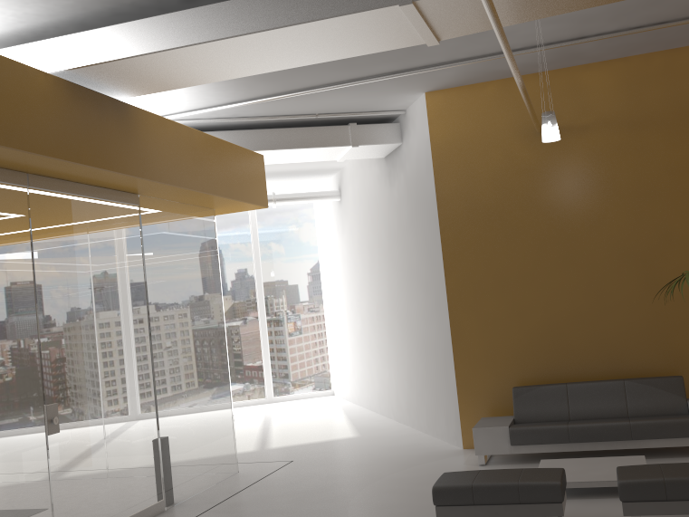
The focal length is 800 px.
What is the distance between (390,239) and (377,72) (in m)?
3.66

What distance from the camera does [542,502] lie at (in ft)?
19.9

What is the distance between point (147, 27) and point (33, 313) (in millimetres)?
2529

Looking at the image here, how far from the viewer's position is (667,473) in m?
5.89

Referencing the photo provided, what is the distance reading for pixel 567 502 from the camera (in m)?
6.98

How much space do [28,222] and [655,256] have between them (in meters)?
6.77

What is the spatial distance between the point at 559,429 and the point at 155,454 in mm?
4242

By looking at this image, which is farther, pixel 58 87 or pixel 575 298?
pixel 575 298

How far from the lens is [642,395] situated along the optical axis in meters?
8.89

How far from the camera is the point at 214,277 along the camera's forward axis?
389 inches

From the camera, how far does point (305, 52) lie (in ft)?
21.9

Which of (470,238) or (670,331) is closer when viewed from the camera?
(670,331)

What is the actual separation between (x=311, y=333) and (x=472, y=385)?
8.22m

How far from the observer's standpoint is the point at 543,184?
971 centimetres

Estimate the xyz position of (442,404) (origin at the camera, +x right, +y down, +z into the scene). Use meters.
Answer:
(1.29, 1.92, 10.55)

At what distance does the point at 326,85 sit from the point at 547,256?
3345mm

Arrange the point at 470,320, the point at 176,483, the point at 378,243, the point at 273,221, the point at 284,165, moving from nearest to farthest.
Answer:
the point at 176,483 < the point at 470,320 < the point at 378,243 < the point at 284,165 < the point at 273,221

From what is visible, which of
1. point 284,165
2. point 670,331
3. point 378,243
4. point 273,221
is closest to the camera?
point 670,331

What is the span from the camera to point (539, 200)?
9.71m

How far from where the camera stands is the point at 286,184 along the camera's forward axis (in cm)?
1628

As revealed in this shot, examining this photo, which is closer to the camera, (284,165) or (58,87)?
(58,87)

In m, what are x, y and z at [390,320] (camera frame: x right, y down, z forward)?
(0.73, 0.97, 12.68)

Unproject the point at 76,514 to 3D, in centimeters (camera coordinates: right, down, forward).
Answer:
(-231, 221, 694)
